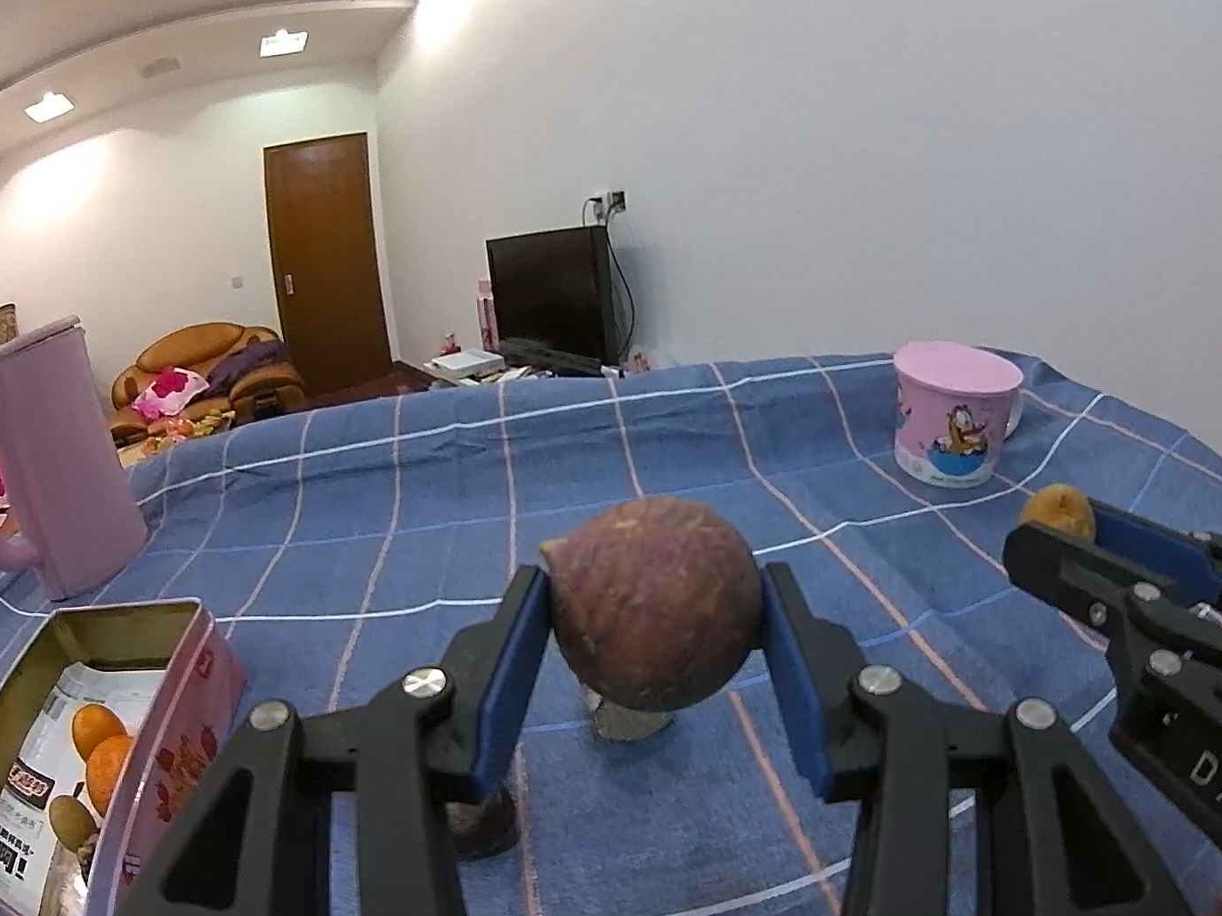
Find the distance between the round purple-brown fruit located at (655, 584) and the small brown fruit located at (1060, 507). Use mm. roughly 112 mm
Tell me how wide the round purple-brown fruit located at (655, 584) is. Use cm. roughly 4.3 cm
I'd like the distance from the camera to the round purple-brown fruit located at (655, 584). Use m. roughly 0.098 m
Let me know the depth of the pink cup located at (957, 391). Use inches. roughly 12.7 in
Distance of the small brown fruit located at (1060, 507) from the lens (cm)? roughly 11.6 cm
